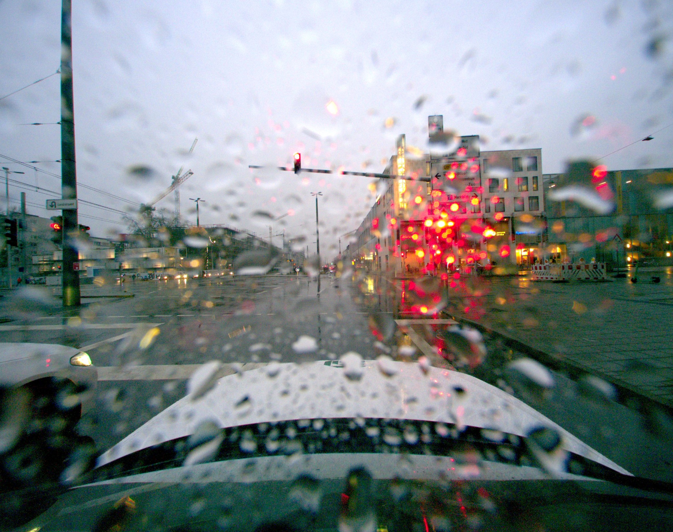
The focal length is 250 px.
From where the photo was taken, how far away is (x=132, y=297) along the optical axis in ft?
41.6

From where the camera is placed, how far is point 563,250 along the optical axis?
1513 cm

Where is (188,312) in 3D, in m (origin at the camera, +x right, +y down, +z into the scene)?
(-5.13, 1.58, 8.47)

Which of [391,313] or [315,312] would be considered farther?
[315,312]

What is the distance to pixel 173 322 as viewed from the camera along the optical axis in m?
6.92

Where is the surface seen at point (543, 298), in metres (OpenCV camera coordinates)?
(7.27, 1.22, 9.05)

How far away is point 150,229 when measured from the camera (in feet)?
241

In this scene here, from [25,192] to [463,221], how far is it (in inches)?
2027

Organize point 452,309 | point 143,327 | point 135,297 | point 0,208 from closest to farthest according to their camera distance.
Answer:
point 143,327, point 452,309, point 0,208, point 135,297

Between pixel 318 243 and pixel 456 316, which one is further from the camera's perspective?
pixel 318 243

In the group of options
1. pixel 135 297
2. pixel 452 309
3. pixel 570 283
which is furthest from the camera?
pixel 570 283

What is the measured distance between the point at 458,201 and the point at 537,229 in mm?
20458

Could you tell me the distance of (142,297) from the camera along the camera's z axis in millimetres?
12361

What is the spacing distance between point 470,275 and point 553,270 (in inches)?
362

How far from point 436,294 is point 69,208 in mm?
15878

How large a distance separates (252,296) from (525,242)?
2071 inches

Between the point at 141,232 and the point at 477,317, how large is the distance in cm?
9205

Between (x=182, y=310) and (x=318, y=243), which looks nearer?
(x=182, y=310)

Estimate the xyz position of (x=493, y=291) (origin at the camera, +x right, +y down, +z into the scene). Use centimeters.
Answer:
(706, 125, 1168)

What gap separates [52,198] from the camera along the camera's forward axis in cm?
992

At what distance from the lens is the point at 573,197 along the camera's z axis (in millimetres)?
47288

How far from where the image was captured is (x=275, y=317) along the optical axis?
7.33m

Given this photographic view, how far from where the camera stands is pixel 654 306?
6728 mm
